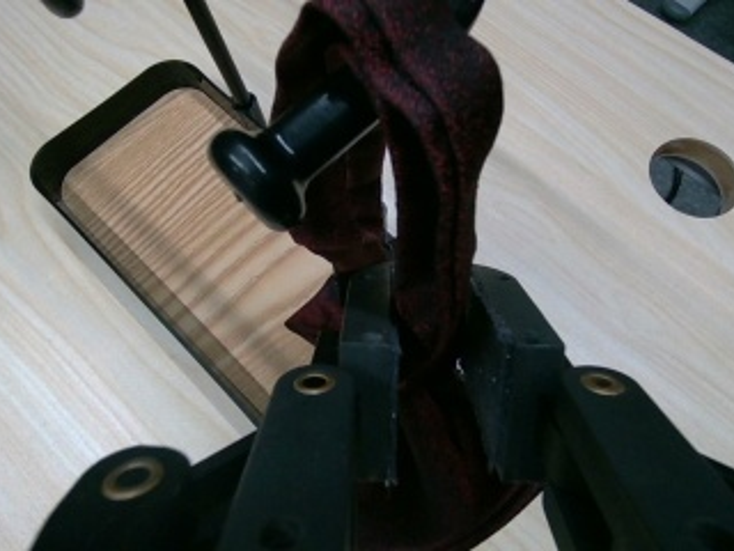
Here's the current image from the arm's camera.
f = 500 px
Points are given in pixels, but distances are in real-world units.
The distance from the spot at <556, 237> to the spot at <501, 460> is 202 millimeters.
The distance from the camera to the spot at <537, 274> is 251 millimeters.
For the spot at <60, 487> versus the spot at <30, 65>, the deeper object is the spot at <30, 65>.
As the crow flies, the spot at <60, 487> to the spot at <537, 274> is 244 millimeters.
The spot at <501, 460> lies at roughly 77 millimeters from the camera.
